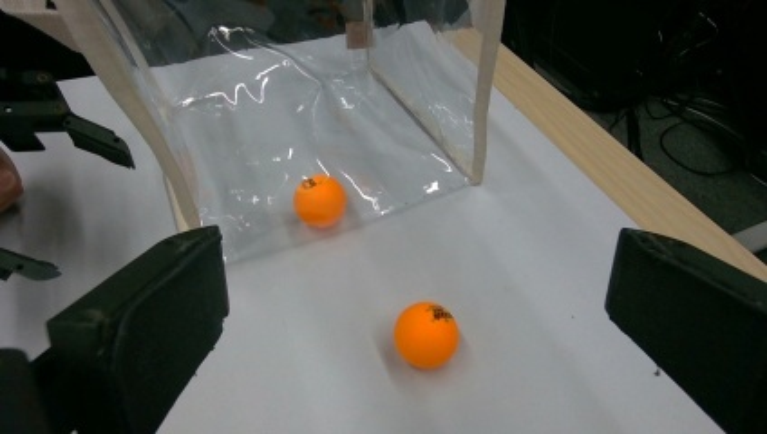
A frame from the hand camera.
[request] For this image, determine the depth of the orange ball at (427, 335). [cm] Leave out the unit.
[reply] 22.9
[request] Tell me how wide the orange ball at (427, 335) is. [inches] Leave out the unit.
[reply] 1.5
